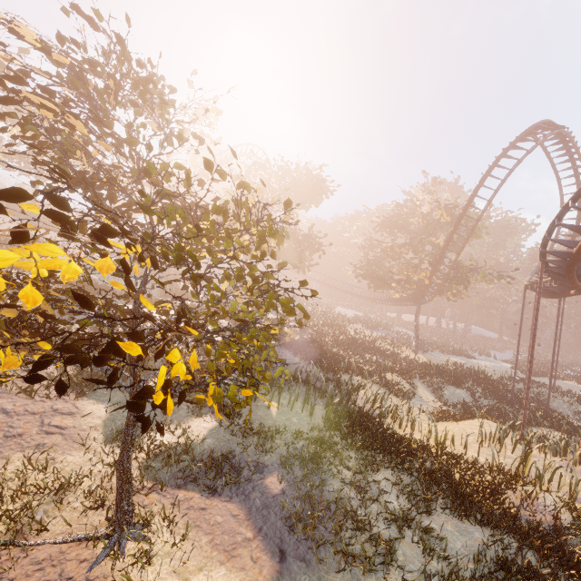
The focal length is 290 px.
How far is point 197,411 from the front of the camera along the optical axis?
9.07 metres

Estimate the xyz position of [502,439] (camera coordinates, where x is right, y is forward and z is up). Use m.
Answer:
(9.09, 12.46, -6.41)

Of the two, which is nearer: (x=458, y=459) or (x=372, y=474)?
(x=372, y=474)

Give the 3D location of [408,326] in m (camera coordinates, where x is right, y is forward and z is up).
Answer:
(24.26, 59.50, -7.34)

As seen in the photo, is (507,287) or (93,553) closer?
(93,553)

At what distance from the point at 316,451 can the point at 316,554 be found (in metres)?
3.42

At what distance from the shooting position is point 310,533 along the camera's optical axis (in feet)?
18.0

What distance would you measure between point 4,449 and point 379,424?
11.7 meters

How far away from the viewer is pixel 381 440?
10.3 m

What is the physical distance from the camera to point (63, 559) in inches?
175

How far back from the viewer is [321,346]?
23672 millimetres

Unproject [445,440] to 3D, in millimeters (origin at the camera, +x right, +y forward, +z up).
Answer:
(6331, 11883, -6146)

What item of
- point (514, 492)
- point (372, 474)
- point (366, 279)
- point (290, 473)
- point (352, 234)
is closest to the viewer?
point (290, 473)

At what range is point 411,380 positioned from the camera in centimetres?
2102

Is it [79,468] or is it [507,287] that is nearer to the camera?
[79,468]

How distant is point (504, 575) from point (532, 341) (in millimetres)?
12048

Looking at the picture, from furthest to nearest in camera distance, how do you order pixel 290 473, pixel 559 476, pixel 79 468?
pixel 559 476
pixel 290 473
pixel 79 468

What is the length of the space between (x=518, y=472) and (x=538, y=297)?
900 cm

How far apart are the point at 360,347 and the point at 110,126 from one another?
29.3m

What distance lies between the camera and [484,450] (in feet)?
40.6

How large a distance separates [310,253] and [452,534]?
23.8 meters

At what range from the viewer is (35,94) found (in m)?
3.51

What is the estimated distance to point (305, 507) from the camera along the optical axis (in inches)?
250
